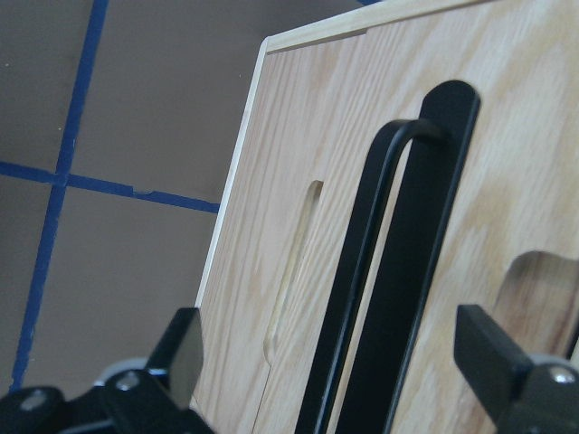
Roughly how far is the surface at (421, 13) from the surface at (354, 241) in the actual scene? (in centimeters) Roughly 12.4 centimeters
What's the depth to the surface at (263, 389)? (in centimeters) Roughly 27.5 centimeters
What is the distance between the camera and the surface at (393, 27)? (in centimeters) Roughly 22.4 centimeters
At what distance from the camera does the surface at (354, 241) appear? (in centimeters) Roughly 16.8 centimeters
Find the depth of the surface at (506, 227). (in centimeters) Roughly 15.0 centimeters
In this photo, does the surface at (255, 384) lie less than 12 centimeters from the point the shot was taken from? No
